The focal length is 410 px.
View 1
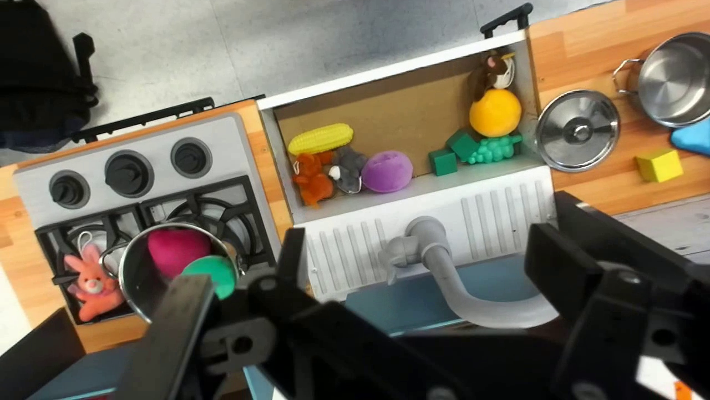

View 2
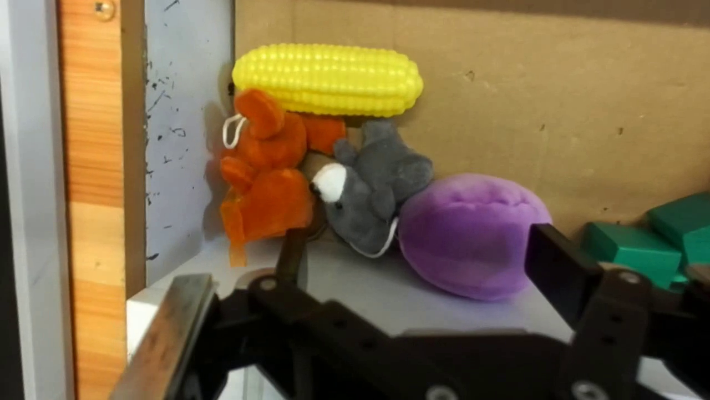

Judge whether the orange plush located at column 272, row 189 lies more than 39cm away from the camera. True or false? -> false
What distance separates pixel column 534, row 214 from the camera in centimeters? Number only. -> 17.6
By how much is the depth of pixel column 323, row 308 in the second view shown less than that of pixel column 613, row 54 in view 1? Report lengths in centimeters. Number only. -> 36.5
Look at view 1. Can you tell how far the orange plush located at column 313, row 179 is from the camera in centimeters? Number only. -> 56.9
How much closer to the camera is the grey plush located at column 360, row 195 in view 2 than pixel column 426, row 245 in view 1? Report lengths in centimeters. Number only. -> 26.1
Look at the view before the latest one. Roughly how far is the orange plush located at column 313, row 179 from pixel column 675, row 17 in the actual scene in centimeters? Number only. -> 46.1
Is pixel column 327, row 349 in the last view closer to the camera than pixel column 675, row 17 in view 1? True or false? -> true
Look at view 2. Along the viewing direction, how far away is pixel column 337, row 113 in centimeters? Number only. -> 21.6
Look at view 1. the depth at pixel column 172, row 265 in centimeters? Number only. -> 44.4
